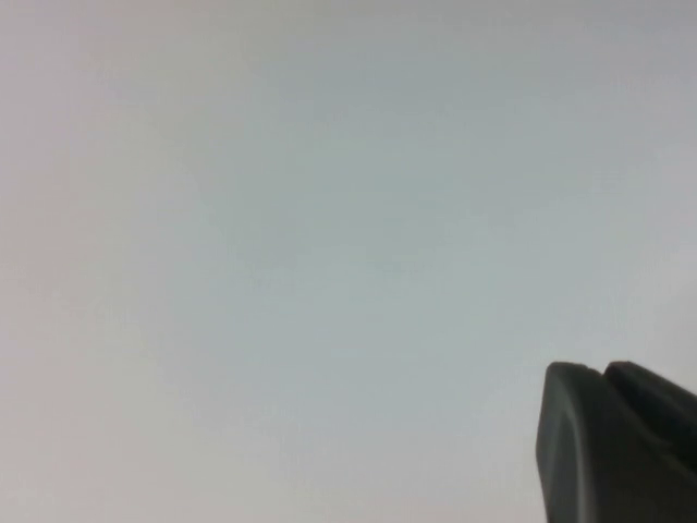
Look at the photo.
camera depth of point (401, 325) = 51.9 cm
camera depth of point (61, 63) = 46.4 cm
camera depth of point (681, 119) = 50.5 cm
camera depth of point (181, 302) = 50.3 cm
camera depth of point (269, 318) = 51.0 cm
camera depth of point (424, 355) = 52.5 cm
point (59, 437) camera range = 51.4 cm
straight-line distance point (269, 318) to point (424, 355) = 12.7 cm
